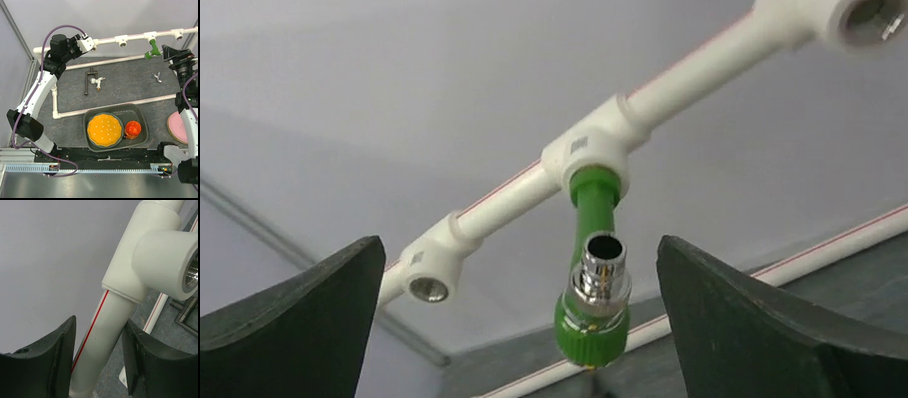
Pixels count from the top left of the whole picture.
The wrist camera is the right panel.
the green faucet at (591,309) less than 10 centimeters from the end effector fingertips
Yes.

